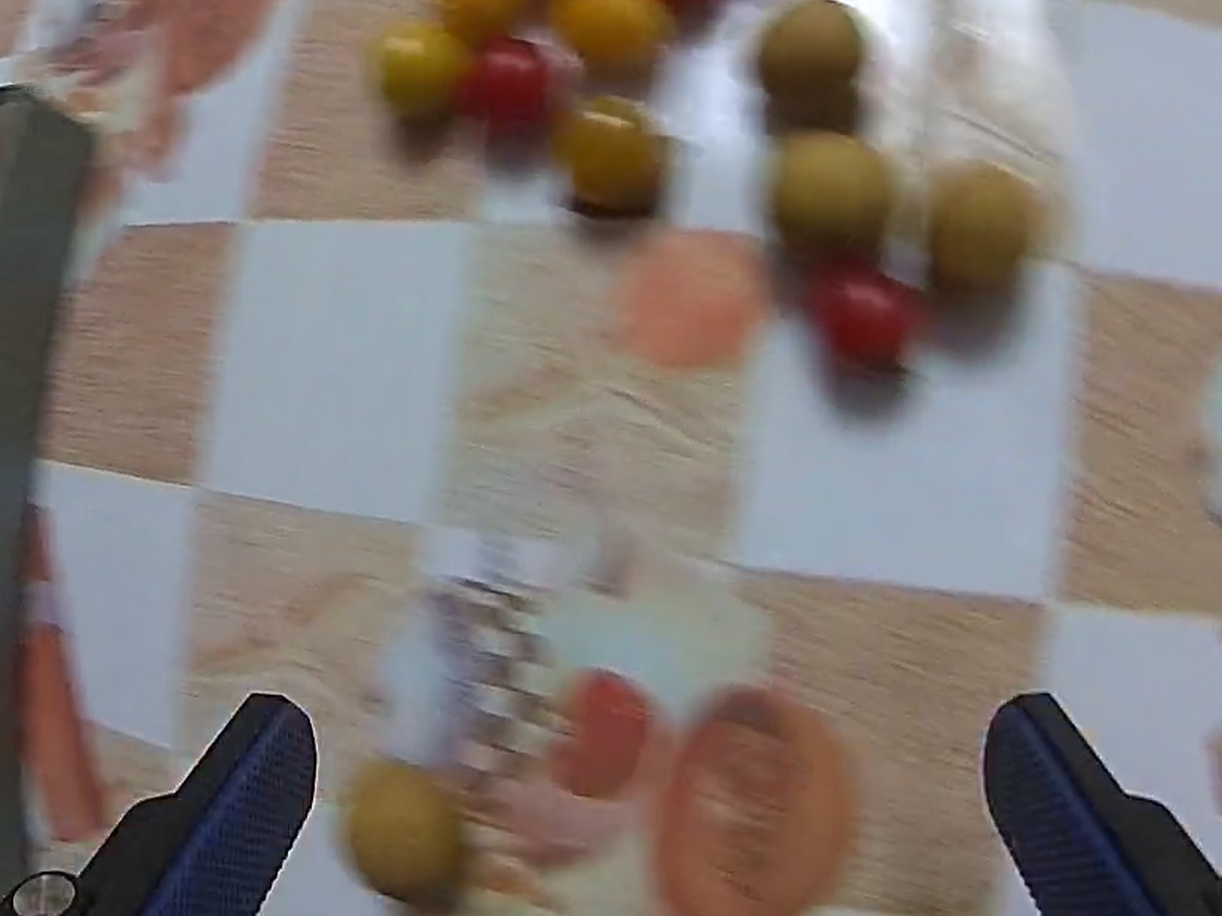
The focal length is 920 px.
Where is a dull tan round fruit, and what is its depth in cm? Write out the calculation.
Position in the image: (829, 193)
Edges: (769, 195), (896, 195)
Size in the image = 896 − 769 = 127 px
Physical size ≈ 2.3 cm
Depth = focal length × physical size / size in the image = 920 × 2.3 / 127 = 16.7 cm
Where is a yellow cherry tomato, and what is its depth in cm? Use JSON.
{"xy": [613, 18], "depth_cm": 17.3}
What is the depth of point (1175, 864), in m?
0.070
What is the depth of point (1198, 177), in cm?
16.2
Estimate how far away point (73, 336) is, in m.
0.214
